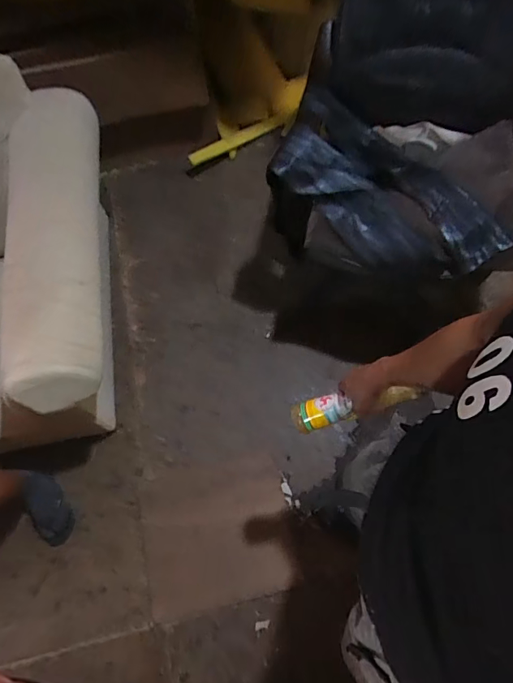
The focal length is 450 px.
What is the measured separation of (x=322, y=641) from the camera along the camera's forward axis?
1.255 m

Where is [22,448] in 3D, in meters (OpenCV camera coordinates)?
(-0.750, 0.342, 1.449)

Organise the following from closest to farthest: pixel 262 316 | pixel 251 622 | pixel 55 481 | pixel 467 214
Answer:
pixel 467 214 < pixel 251 622 < pixel 55 481 < pixel 262 316

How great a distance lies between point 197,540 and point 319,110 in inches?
49.25

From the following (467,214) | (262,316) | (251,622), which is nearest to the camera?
(467,214)

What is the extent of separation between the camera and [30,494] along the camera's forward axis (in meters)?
1.358

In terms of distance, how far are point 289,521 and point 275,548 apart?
0.085m

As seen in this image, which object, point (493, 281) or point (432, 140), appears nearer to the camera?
point (493, 281)

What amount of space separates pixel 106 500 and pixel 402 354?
1.104 meters

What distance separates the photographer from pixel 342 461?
146.5cm

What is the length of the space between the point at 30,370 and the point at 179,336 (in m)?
0.671

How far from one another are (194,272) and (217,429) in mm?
655

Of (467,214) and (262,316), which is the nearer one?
(467,214)

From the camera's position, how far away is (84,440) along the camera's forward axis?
146.7 centimetres

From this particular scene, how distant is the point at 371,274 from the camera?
3.974 feet

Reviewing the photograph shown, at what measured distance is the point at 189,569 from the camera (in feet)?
4.322

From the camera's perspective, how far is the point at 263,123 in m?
2.278

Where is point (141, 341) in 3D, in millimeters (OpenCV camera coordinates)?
(-408, 1, 1610)

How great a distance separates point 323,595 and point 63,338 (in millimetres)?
994

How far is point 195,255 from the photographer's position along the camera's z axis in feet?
6.103

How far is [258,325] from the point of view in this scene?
164.5 centimetres

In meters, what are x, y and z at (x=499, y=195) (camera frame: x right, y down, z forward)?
(0.611, -0.366, 1.137)

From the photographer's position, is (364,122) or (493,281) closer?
(493,281)
